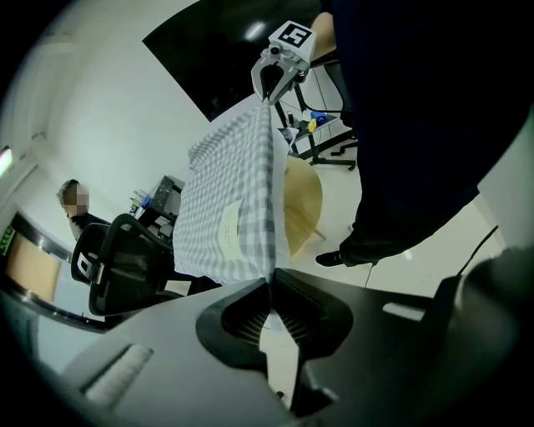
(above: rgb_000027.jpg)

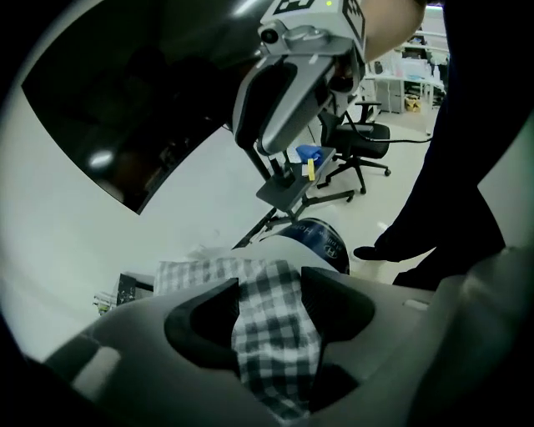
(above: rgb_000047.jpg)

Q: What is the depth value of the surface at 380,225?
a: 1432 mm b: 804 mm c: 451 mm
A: b: 804 mm
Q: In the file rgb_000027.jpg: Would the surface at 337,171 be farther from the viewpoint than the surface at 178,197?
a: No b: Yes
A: a: No
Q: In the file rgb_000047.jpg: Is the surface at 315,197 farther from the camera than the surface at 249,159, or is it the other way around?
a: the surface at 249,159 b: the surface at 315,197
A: b: the surface at 315,197
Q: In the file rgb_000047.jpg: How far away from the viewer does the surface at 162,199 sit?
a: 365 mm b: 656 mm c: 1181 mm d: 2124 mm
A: b: 656 mm
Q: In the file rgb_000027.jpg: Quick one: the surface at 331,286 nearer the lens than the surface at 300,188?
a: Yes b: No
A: a: Yes
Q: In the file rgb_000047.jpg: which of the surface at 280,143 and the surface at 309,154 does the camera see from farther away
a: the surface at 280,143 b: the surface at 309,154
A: b: the surface at 309,154
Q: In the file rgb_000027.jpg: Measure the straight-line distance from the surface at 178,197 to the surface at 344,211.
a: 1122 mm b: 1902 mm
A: b: 1902 mm
